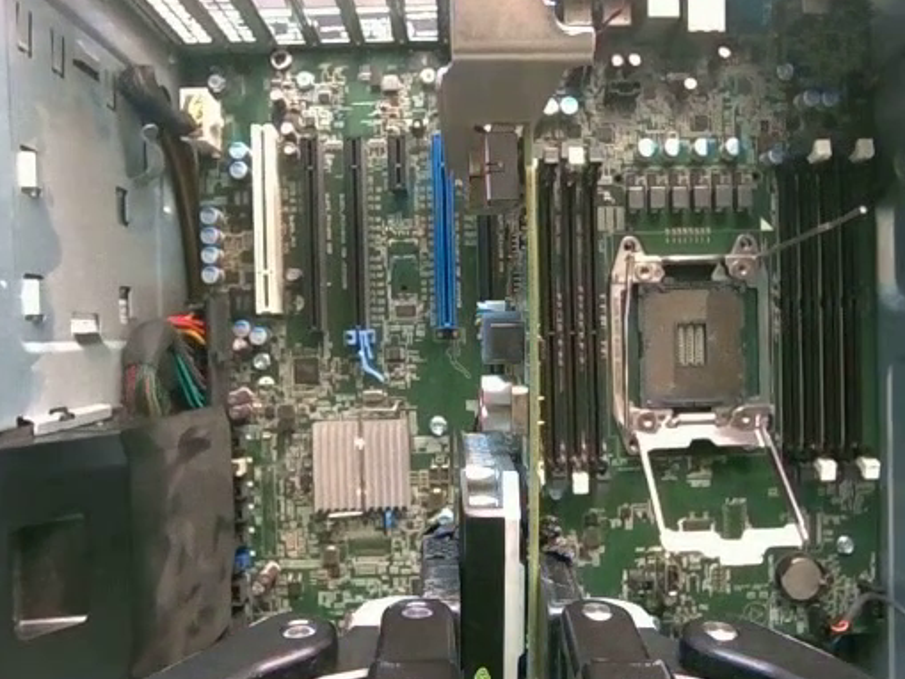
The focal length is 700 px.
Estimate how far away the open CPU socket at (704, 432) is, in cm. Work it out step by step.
Physical size ~ 13.8 cm
Edge pixels: (678, 256), (723, 560)
Size in pixels = sqrt((723 - 678)**2 + (560 - 256)**2) = 307 px
Distance = focal length * physical size / size in pixels = 700 * 13.8 / 307 = 31.5 cm
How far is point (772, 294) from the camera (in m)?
0.334
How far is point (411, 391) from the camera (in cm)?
33.2
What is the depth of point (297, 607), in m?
0.334
